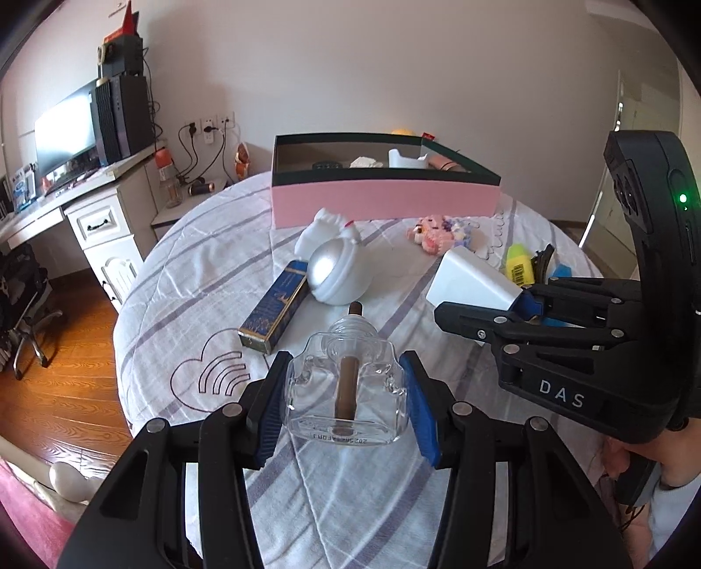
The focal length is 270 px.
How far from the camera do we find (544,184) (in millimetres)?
1690

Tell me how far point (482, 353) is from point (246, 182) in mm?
385

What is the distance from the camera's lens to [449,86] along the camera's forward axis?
1114mm

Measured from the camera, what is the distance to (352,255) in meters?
0.165

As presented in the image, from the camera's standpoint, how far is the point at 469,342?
0.162m

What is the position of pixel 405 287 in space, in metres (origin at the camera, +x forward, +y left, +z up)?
(0.203, -0.046, 0.001)

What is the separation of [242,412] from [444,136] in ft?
5.504

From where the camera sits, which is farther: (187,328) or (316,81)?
(316,81)

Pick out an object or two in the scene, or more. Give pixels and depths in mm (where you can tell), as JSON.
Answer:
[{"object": "blue carton", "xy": [275, 306], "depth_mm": 167}, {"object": "silver-white ball toy", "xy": [337, 272], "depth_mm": 163}, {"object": "clear glass bottle", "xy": [345, 389]}]

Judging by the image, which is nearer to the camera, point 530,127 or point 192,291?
point 192,291

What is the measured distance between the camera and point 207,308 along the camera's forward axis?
7.00 inches

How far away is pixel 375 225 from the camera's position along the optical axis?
27.8 cm

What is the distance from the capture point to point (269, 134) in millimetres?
1135

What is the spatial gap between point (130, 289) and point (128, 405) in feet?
0.407

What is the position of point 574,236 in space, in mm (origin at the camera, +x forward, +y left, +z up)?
(2028, -2410, 546)

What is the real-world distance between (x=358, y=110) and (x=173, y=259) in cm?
129.9

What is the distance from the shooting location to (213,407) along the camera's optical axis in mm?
124

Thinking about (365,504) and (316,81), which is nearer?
(365,504)
